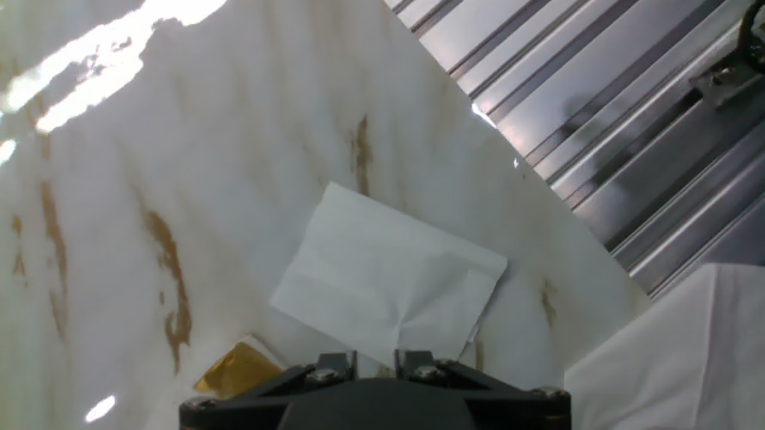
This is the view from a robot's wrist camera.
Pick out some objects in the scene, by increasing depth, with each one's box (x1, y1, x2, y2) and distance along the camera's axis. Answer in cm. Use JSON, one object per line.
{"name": "white cloth", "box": [565, 265, 765, 430], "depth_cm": 32.4}
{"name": "silver metal slatted panel", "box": [386, 0, 765, 291], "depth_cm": 33.4}
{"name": "white paper napkin", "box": [270, 184, 507, 367], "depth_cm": 33.8}

